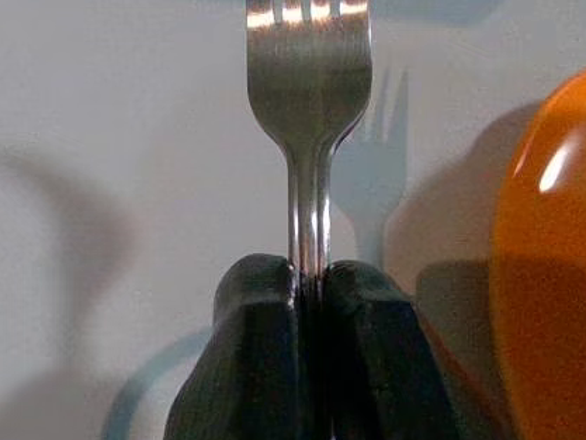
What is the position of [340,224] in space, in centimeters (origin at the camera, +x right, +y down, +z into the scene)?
(1.3, 0.1, 15.4)

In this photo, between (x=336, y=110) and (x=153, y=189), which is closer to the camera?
(x=336, y=110)

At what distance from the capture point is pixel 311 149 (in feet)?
0.356

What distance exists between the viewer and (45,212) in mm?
146

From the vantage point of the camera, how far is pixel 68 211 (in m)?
0.147

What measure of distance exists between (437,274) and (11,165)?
0.119 metres

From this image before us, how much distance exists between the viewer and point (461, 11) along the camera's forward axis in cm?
20.1

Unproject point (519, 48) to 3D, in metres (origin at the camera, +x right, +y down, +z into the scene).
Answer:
(0.074, -0.056, 0.191)

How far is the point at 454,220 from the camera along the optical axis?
0.159 metres

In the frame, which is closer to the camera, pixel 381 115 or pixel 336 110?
pixel 336 110

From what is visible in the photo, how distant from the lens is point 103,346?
0.427ft

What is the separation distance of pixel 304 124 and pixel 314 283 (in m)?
0.031

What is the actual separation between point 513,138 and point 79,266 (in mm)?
129

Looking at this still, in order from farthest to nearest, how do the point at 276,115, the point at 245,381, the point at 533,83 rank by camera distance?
1. the point at 533,83
2. the point at 276,115
3. the point at 245,381

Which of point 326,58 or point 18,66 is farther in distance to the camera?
point 18,66

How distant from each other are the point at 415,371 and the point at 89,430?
0.084 meters

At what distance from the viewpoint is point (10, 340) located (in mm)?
129

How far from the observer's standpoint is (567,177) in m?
0.172

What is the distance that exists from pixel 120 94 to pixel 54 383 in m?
0.084

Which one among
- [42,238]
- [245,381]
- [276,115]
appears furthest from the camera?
[42,238]

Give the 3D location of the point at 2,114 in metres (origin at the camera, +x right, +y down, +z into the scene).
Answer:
(-0.083, -0.030, 0.159)

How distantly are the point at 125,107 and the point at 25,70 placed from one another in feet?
0.113

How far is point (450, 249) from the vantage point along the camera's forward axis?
155mm
